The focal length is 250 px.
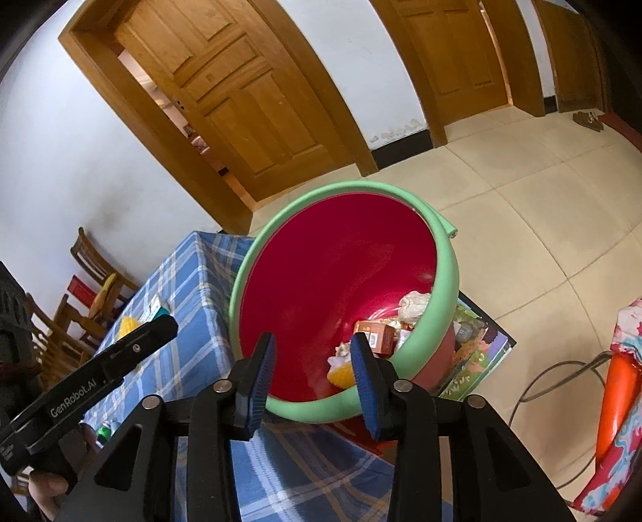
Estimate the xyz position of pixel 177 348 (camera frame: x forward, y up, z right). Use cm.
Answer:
(23.7, -8.2, -15.3)

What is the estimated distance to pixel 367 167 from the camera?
1.224 meters

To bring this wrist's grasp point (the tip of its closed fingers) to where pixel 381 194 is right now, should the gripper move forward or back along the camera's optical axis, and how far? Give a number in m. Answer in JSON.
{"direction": "forward", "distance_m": 0.112}

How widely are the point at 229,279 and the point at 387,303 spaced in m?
0.274

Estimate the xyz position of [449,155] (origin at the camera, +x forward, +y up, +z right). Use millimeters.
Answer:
(1031, 610, 686)

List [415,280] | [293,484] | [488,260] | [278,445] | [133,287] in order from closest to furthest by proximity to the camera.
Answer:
[293,484]
[278,445]
[415,280]
[488,260]
[133,287]

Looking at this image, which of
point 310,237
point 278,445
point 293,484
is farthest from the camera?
point 310,237

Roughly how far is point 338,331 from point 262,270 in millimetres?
186

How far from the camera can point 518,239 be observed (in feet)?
2.050

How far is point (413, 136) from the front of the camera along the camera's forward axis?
42.36 inches

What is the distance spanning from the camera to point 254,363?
0.299 feet

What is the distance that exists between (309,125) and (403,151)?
0.546 metres

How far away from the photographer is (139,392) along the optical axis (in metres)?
0.229

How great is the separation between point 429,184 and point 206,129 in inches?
53.24

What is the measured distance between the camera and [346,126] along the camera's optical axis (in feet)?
3.428

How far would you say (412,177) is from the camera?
107.2cm

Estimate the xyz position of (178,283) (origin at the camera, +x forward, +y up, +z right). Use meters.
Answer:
(0.336, -0.013, -0.208)

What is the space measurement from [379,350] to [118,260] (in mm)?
2069

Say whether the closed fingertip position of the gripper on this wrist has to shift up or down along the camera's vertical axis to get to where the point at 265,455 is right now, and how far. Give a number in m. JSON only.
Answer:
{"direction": "down", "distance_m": 0.079}

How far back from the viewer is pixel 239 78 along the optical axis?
3.295ft

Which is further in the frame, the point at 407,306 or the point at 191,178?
the point at 191,178

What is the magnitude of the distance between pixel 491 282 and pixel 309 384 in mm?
626

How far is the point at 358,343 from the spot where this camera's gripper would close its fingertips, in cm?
3.2

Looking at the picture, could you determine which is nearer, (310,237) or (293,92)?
(310,237)

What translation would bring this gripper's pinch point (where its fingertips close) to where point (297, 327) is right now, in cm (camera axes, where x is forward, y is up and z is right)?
(23.2, -4.2, -2.7)

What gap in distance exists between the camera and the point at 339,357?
356mm

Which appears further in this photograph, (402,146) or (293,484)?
(402,146)
